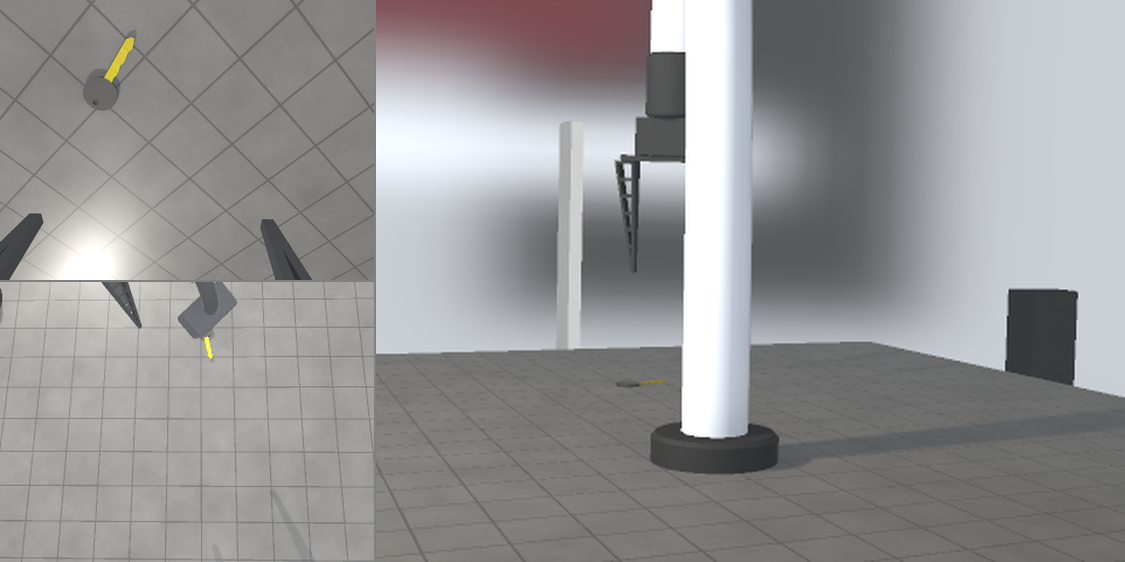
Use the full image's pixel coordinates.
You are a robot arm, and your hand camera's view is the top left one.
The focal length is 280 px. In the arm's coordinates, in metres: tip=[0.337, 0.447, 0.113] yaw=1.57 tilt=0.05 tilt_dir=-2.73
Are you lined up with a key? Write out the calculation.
Key: at (105, 84)
Spot straight below the gripper: (173, 112)
Gap right in the picture ≈ -0.046 m
Gap up in the picture ≈ 0.019 m
Picture right, in the arm's axes = (cos(yaw), sin(yaw)) = (cos(1.57), sin(1.57)) = (0.001, 1.000)
Picture up, in the arm's axes = (-sin(yaw), cos(yaw)) = (-1.000, 0.001)
Move = gap right · picture right + gap up · picture up = -0.046 · (0.001, 1.000) + 0.019 · (-1.000, 0.001) = (-0.019, -0.046) m
Goal = tip + move = (0.337, 0.447) + (-0.019, -0.046) = (0.318, 0.401) m
Distance to move = √((-0.019)² + (-0.046)²) = 0.050 m
Lined up (within 0.02 m)? 0.050 ≥ 0.02, so no
